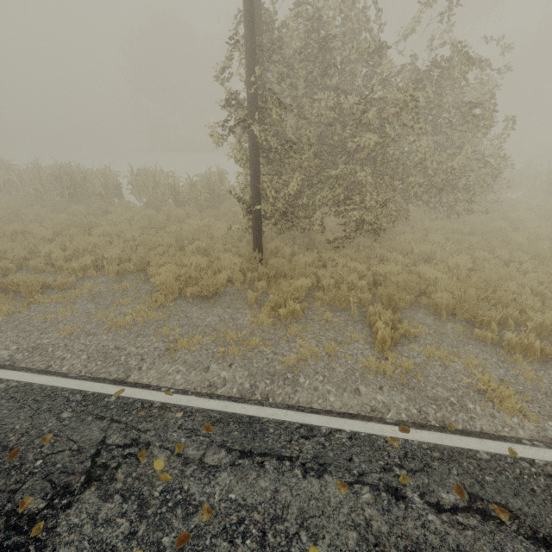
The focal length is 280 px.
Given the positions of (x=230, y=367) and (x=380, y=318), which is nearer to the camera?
(x=230, y=367)

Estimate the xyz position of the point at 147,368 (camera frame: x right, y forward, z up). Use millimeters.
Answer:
(-2226, 4766, -1601)

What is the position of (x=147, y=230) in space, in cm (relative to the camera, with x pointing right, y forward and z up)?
(-487, 1042, 171)

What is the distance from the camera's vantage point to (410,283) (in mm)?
6543

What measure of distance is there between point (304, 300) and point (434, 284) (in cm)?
338

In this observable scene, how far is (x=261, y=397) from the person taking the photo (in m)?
4.21

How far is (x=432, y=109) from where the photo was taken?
766 cm

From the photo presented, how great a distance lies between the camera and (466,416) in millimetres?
3936

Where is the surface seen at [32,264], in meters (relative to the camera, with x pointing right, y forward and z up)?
(-6.96, 7.88, 0.33)

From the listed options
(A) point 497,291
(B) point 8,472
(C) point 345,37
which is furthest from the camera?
(C) point 345,37

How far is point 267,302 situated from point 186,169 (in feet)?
85.5

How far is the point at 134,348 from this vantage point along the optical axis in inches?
205

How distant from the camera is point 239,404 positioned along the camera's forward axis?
4.00 meters

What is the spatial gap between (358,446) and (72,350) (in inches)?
204

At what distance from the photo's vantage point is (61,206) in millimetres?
13227

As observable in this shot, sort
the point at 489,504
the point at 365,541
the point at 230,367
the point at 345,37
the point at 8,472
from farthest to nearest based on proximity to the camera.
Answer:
the point at 345,37
the point at 230,367
the point at 8,472
the point at 489,504
the point at 365,541

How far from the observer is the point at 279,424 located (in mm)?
3709

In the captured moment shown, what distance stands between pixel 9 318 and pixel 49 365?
2.22 metres

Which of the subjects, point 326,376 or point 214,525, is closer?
point 214,525

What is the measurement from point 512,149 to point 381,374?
109 ft

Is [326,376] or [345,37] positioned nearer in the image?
[326,376]

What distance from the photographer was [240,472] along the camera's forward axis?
3.18 metres
